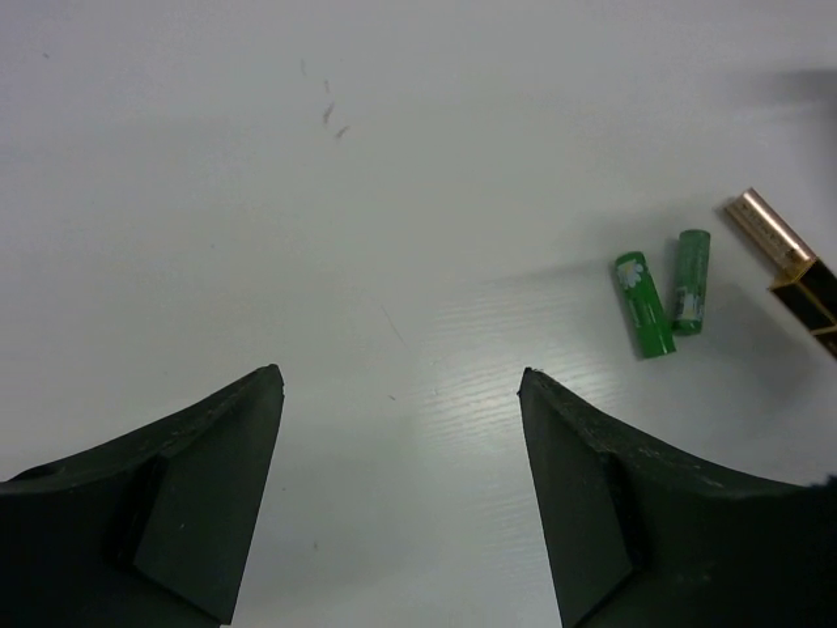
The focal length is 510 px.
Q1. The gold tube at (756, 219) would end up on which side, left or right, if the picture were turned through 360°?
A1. right

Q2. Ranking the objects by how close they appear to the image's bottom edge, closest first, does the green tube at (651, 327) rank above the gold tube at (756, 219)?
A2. yes

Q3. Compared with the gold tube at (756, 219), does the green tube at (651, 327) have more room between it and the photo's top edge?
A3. yes

